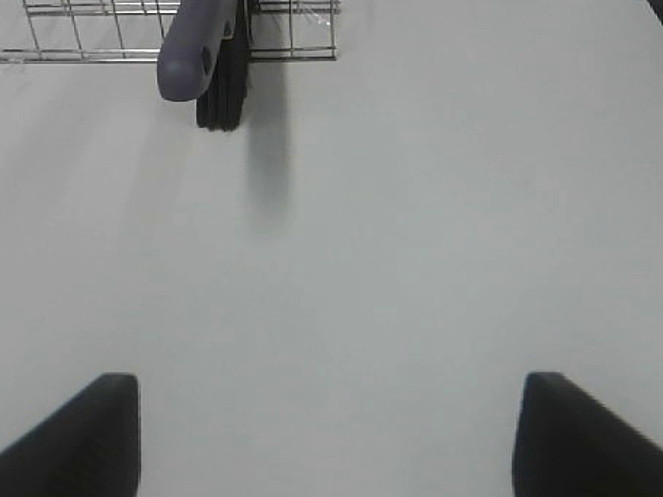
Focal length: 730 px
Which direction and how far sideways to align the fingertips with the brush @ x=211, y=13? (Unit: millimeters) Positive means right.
-64

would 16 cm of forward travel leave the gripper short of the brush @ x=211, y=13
Yes.

